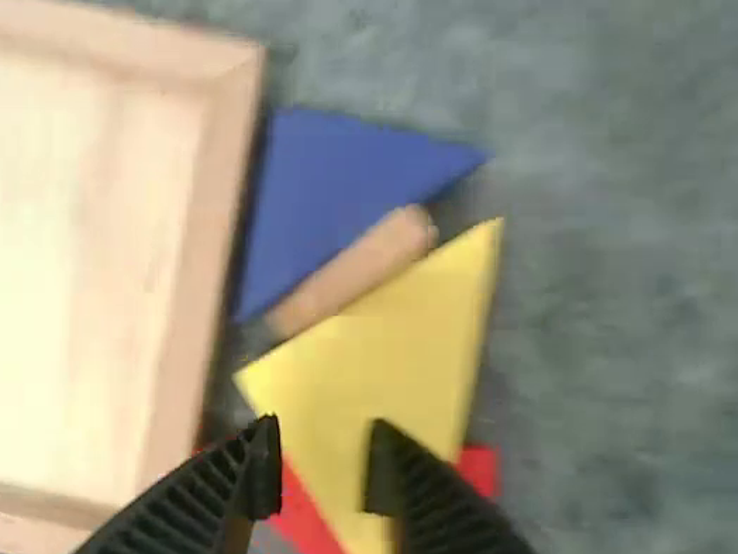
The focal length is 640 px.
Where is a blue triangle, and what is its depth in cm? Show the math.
Location: (335, 172)
Edge pixels: (277, 112), (360, 236)
Apparent size = √((360 - 277)² + (236 - 112)²) = 149 px
True size ≈ 3.4 cm
Distance = focal length · true size / apparent size = 640 · 3.4 / 149 = 14.6 cm
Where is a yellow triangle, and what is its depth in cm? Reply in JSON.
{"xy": [397, 355], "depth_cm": 15.0}
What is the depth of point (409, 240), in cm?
14.3
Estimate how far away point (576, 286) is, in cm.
15.8
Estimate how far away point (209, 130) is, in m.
0.149
